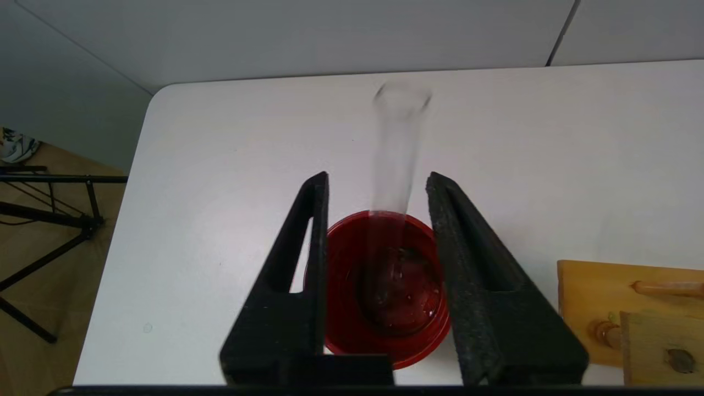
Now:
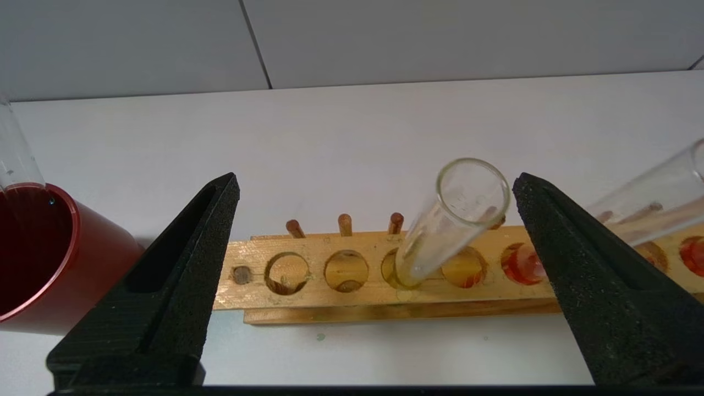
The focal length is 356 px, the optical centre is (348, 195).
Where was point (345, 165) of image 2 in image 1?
[662, 173]
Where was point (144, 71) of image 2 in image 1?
[408, 48]
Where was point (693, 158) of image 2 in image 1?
moved
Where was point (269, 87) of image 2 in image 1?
[546, 63]
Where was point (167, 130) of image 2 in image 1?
[424, 115]
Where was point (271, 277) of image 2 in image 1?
out of view
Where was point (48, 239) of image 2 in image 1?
[358, 249]
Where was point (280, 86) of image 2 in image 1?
[562, 62]
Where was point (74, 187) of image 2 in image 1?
[335, 177]
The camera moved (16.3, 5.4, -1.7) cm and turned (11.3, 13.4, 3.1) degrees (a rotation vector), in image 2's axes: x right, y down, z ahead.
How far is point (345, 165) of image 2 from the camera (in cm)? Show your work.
Same point in image 1: (662, 173)
Lens distortion: small
With the camera's turn undone = (662, 173) rotated by (-11.3, -13.4, -3.1) degrees = (538, 229)
Parallax in x = 538 - 345 = 193 px
Pixels from centre = 538 - 348 = 190 px
Depth = (focal length * move right - pixels from centre * move ahead) / parallax = (356 * 16.3 - 190 * (-1.7)) / 193 = (5802.8 - (-323)) / 193 = 6125.8 / 193 = 31.7 cm
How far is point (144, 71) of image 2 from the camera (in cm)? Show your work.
Same point in image 1: (408, 48)
Lens distortion: small
With the camera's turn undone = (408, 48) rotated by (-11.3, -13.4, -3.1) degrees = (317, 125)
Parallax in x = 317 - 144 = 173 px
Pixels from centre = 317 - 348 = -31 px
Depth = (focal length * move right - pixels from centre * move ahead) / parallax = (356 * 16.3 - (-31) * (-1.7)) / 173 = (5802.8 - 52.7) / 173 = 5750.1 / 173 = 33.2 cm
